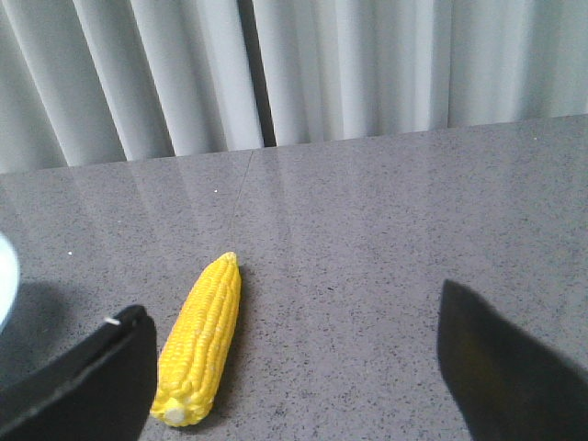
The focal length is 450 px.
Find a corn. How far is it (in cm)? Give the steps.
Location: (193, 357)
Edges: (172, 330), (227, 346)
Apparent span = sqrt((227 - 172)**2 + (346 - 330)**2) = 57 px
Actual span ~ 4.4 cm
Depth = focal length * actual span / apparent span = 450 * 4.4 / 57 = 34.7 cm
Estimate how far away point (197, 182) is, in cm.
67.6
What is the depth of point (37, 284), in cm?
50.4
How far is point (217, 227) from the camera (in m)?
0.560
